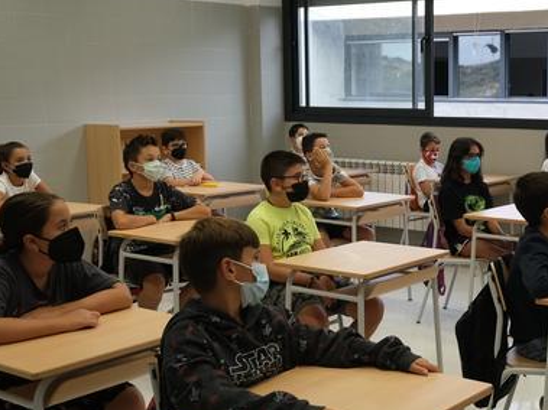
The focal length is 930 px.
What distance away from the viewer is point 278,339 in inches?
103

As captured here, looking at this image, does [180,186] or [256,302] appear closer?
[256,302]

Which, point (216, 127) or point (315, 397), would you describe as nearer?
point (315, 397)

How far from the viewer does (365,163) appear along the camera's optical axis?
880 cm

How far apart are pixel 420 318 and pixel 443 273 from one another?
0.98 m

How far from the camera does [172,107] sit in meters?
8.86

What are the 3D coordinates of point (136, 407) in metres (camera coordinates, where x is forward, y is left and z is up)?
(3.31, 0.45, -0.69)

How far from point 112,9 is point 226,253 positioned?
20.7 ft

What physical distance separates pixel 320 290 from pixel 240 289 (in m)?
1.84

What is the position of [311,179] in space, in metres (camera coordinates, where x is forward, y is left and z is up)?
(6.63, -0.28, 0.18)

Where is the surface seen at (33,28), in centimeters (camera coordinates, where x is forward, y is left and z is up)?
(789, 186, 141)

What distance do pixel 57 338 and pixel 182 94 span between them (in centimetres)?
606

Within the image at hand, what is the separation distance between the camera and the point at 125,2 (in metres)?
8.49

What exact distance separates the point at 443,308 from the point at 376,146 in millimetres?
2851

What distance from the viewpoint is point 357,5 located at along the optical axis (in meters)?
9.16

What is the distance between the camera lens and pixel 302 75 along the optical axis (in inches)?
376

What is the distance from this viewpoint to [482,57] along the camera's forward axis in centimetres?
821

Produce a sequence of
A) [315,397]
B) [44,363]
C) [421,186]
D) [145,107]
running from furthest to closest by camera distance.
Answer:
[145,107]
[421,186]
[44,363]
[315,397]

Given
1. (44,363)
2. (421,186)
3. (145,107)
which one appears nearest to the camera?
(44,363)

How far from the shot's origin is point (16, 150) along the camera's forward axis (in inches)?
236

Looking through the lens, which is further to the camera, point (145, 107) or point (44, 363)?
point (145, 107)

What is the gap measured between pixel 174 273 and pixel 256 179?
421 centimetres

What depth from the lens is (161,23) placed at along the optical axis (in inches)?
344
